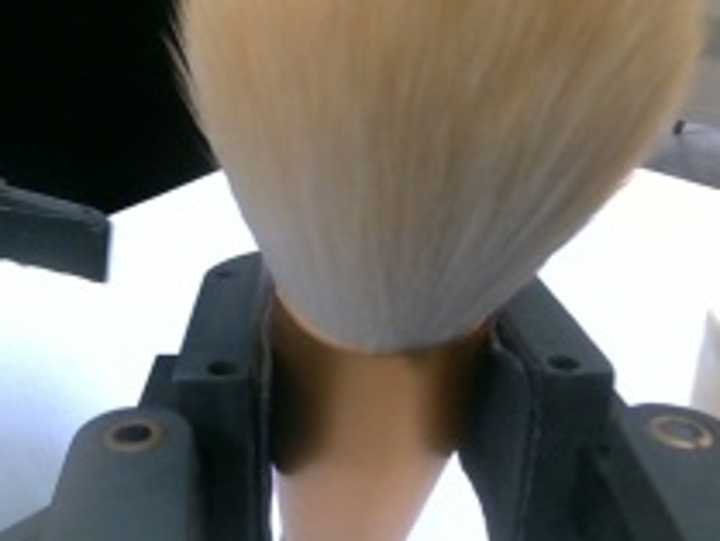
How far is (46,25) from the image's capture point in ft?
3.123

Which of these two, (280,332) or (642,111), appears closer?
(642,111)

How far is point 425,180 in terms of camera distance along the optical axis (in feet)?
0.204

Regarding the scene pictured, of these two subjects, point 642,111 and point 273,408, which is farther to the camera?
point 273,408

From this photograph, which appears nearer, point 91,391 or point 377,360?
point 377,360

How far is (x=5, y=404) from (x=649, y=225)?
0.362 meters

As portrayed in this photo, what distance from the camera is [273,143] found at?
0.063 meters

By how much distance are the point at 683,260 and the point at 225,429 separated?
0.369 metres

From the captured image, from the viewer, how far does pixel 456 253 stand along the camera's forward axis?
0.223ft

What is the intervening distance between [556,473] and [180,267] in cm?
39.1

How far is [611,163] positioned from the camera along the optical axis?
65mm

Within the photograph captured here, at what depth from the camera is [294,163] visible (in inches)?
2.51

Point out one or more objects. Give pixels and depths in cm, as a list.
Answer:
- gold ferrule (370,415): 8.5 cm

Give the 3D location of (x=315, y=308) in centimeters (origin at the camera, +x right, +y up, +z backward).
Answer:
(-0.5, -0.4, -7.6)

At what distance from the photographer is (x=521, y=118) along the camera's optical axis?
0.194ft

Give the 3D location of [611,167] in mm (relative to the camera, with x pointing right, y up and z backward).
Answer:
(21, 9, -66)

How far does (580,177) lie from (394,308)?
2.1 centimetres

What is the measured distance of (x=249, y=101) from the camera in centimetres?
6.2
